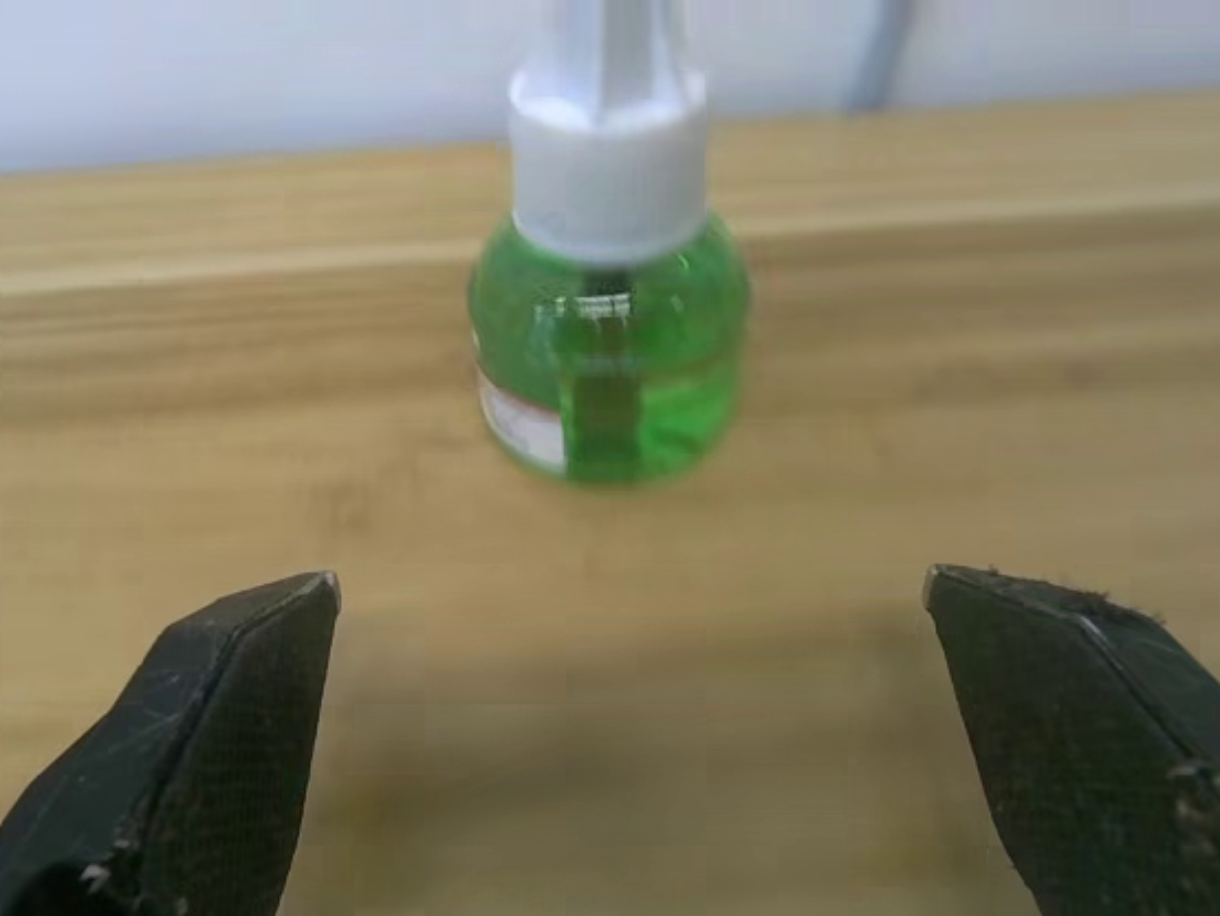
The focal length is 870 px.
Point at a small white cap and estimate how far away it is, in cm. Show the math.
Location: (606, 97)
Edge pixels: (512, 133), (705, 133)
Size in pixels = 705 - 512 = 193 px
True size ~ 2.7 cm
Depth = focal length * true size / size in pixels = 870 * 2.7 / 193 = 12.2 cm
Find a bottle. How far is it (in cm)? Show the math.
Location: (606, 291)
Edge pixels: (489, 241), (732, 241)
Size in pixels = 732 - 489 = 243 px
True size ~ 3.8 cm
Depth = focal length * true size / size in pixels = 870 * 3.8 / 243 = 13.6 cm
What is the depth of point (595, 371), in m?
0.13
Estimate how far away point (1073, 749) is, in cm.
7.2
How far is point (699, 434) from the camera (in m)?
0.14
